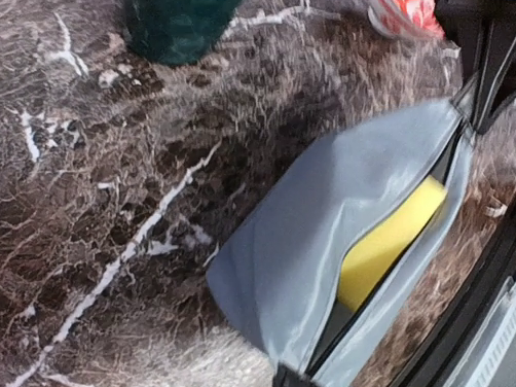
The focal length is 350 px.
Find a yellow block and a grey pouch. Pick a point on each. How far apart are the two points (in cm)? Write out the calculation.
Yellow block: at (370, 257), depth ≈ 17.3 cm
Grey pouch: at (274, 273), depth ≈ 15.8 cm
Difference across the image ≈ 4.8 cm
Depth difference = 17.3 - 15.8 = 1.5 cm
Distance = √(difference across the image² + depth difference²) = √(4.8² + 1.5²) = 5.0 cm
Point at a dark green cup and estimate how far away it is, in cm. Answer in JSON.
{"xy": [179, 14], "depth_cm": 18.5}
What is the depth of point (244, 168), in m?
0.254
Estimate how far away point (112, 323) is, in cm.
19.5
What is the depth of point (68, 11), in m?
0.211
